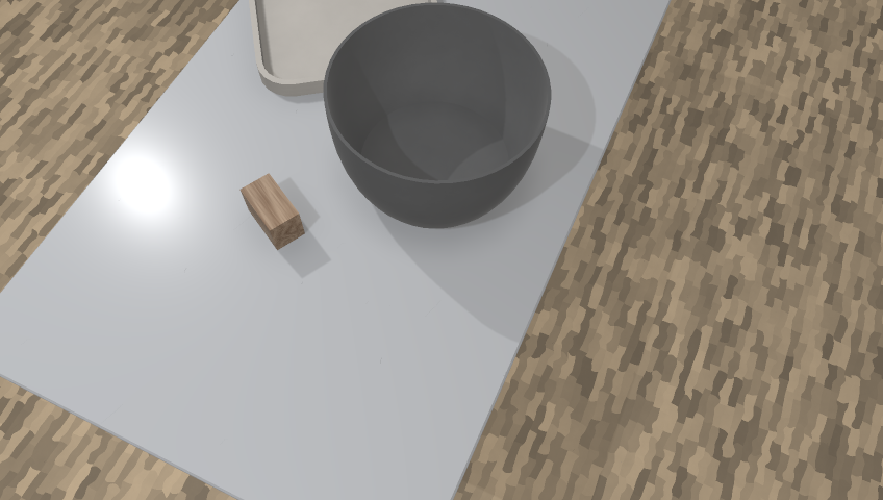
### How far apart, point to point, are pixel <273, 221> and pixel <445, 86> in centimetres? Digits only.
26.4

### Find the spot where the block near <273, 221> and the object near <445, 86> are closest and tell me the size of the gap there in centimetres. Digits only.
6.4

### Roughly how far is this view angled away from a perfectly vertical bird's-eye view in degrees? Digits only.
27

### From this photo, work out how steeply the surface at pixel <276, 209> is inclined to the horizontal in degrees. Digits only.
0

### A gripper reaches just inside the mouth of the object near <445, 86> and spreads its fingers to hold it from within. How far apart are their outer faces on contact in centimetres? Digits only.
21.7

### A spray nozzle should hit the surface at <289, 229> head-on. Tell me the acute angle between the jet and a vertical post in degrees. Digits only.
90

